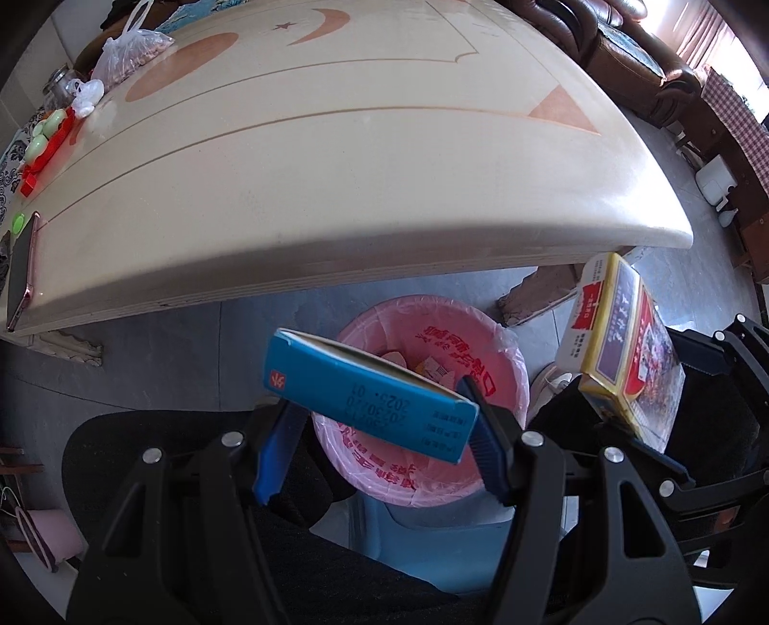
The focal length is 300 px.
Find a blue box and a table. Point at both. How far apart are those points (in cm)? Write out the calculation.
Blue box: at (370, 399), depth ≈ 7.3 cm
Table: at (336, 168), depth ≈ 17.7 cm
Gap across the image ≈ 11.9 cm
Depth gap = 17.7 - 7.3 = 10.4 cm
Total distance = sqrt(gap across the image^2 + depth gap^2) = sqrt(11.9^2 + 10.4^2) = 15.8 cm
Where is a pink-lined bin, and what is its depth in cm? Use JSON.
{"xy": [432, 481], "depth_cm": 33.7}
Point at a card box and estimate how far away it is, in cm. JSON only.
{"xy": [625, 356], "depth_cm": 7.8}
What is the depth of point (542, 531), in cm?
4.1
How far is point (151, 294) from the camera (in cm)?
17.3
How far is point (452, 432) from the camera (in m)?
0.069
